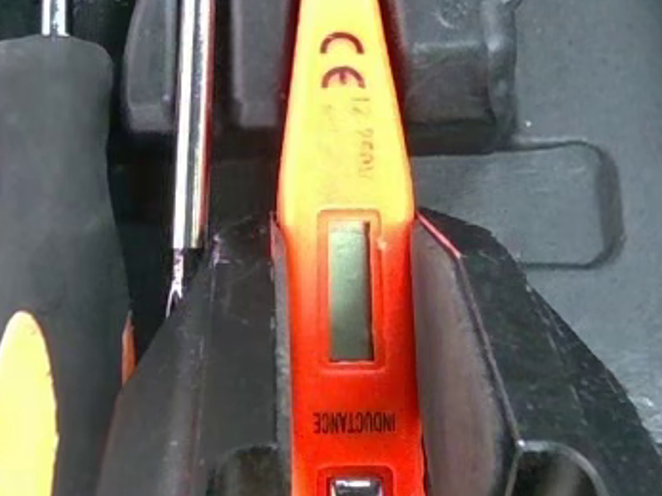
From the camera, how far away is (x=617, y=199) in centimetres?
11.4

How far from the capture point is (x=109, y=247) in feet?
0.326

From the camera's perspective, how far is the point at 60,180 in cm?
9.8

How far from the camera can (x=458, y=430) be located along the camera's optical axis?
73 mm

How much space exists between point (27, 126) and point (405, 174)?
0.051m

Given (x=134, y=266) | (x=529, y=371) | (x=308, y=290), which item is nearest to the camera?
(x=529, y=371)

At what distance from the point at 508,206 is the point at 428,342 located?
0.037 metres

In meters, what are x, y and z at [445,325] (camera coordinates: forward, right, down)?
(0.079, 0.012, 0.008)

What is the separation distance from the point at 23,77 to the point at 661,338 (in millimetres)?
98

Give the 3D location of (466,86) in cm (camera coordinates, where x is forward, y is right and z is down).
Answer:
(10.2, 1.8, -2.2)

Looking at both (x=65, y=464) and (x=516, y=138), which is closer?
(x=65, y=464)

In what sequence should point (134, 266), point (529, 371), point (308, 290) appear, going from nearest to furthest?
point (529, 371)
point (308, 290)
point (134, 266)

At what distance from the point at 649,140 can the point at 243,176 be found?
0.061 metres

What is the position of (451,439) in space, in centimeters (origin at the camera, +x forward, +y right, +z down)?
(7.6, 1.2, 1.9)

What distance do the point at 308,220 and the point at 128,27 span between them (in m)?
0.042

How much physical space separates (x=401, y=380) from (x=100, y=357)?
0.038 meters

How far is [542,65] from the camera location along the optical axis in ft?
0.383

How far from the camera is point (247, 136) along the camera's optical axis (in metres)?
0.107

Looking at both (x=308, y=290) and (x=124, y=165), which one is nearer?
(x=308, y=290)

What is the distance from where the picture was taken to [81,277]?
0.315ft

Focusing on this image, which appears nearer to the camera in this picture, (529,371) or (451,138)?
(529,371)

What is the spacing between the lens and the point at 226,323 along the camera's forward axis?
0.076 metres

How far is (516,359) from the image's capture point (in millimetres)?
70
